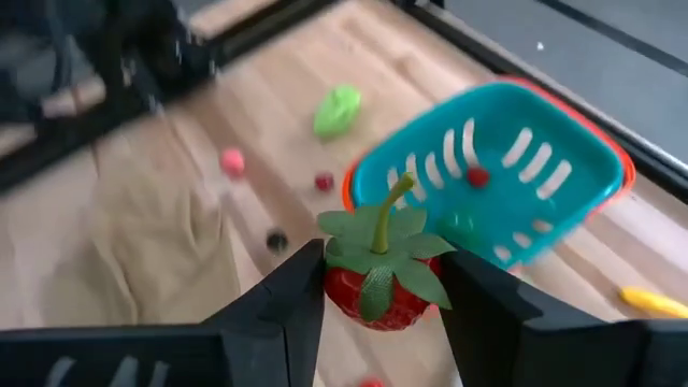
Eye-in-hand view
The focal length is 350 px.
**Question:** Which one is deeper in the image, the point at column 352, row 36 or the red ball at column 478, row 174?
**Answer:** the point at column 352, row 36

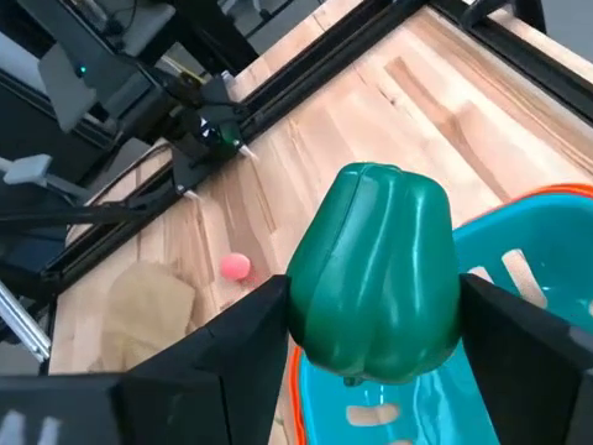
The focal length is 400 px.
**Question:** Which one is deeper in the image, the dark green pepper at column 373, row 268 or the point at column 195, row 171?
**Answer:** the point at column 195, row 171

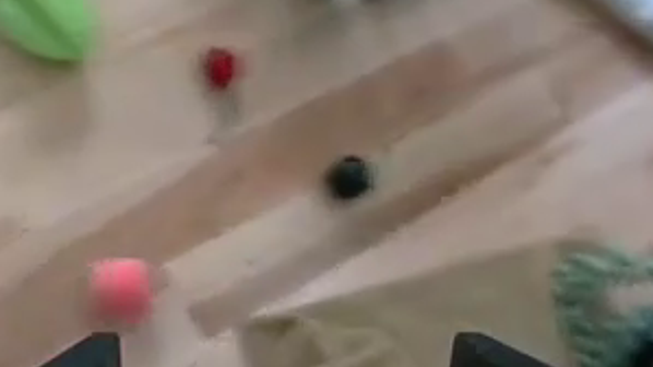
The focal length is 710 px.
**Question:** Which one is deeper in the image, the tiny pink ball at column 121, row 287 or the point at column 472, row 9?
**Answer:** the point at column 472, row 9

